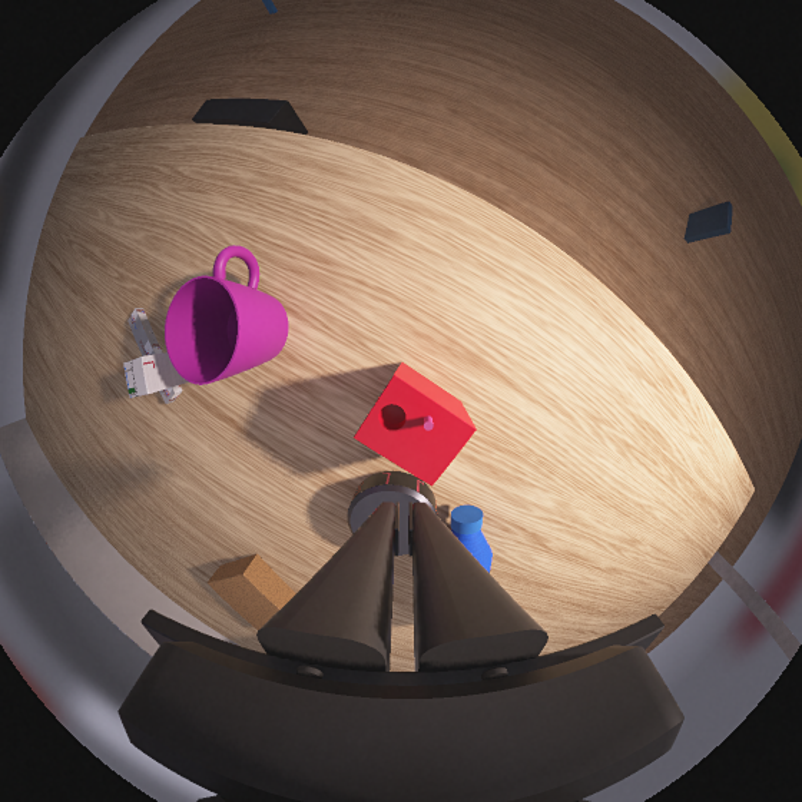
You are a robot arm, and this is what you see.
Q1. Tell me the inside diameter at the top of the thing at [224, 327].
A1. 75 mm

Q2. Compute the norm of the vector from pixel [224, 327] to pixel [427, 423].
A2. 217 mm

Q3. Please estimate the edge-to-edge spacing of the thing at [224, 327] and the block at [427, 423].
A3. 96 mm

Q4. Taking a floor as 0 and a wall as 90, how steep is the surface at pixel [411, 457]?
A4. 0 degrees

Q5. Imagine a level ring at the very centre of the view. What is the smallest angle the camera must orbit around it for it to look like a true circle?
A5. 14 degrees

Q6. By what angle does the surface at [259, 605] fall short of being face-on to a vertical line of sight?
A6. 0 degrees

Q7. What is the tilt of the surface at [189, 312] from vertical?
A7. 2 degrees

